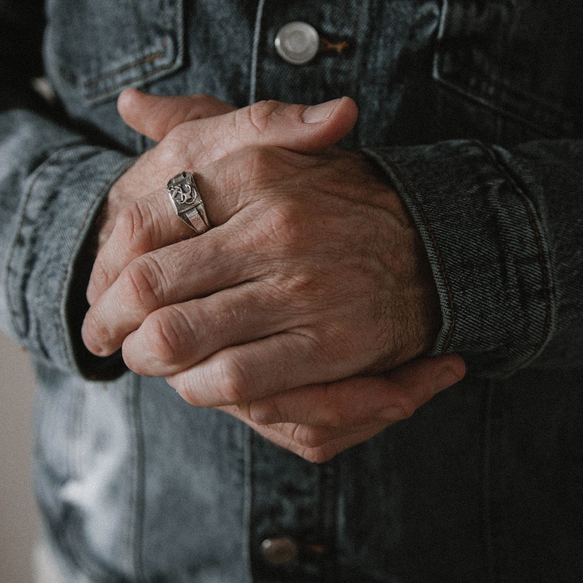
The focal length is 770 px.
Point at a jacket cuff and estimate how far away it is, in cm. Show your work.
Location: (61, 256)
Opposite edges: (52, 365), (74, 144)
Size in the image = √((74 - 52)² + (365 - 144)²) = 222 px
True size ≈ 8.5 cm
Distance = focal length × true size / size in the image = 770 × 8.5 / 222 = 29.5 cm
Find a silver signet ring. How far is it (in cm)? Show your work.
Location: (188, 202)
Opposite edges: (176, 174), (202, 233)
Size in the image = √((202 - 176)² + (233 - 174)²) = 64 px
True size ≈ 2.1 cm
Distance = focal length × true size / size in the image = 770 × 2.1 / 64 = 25.3 cm
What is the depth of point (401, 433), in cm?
31.7
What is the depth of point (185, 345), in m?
0.240
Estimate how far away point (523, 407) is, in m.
0.323
